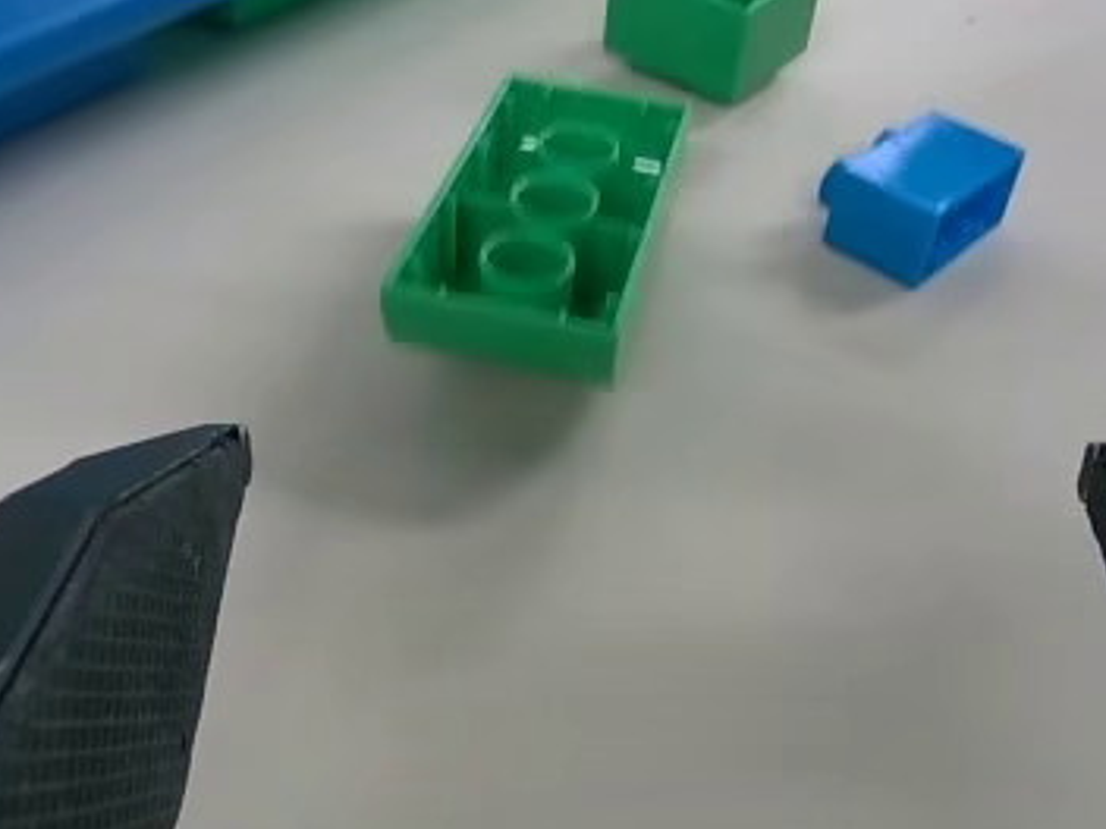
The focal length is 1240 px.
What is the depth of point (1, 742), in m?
0.06
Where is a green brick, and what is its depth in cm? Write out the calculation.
Position in the image: (523, 268)
Opposite edges: (437, 195), (653, 252)
Size in the image = √((653 - 437)² + (252 - 195)²) = 223 px
Physical size ≈ 3.2 cm
Depth = focal length · physical size / size in the image = 1240 · 3.2 / 223 = 17.8 cm
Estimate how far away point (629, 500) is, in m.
0.17
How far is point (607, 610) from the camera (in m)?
0.15
